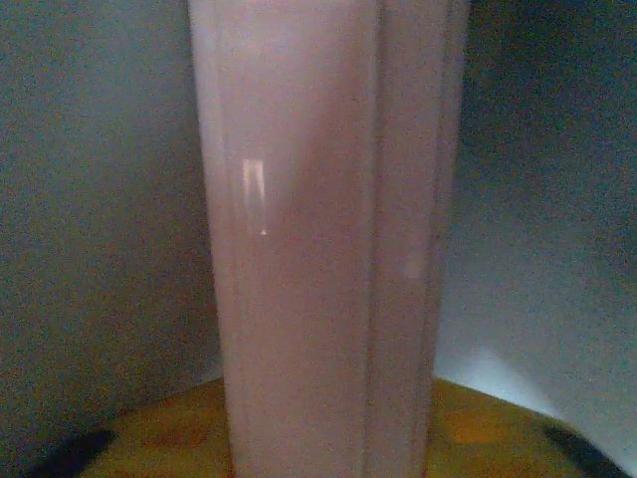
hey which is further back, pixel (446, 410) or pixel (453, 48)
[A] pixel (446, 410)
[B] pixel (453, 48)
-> A
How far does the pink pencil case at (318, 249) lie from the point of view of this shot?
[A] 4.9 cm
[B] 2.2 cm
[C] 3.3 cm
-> A
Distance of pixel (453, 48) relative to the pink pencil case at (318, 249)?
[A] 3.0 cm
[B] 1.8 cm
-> A
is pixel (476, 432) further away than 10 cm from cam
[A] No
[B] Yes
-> A
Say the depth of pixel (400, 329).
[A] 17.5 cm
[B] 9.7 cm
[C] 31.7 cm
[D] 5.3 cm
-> D
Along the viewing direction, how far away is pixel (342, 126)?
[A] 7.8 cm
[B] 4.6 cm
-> B
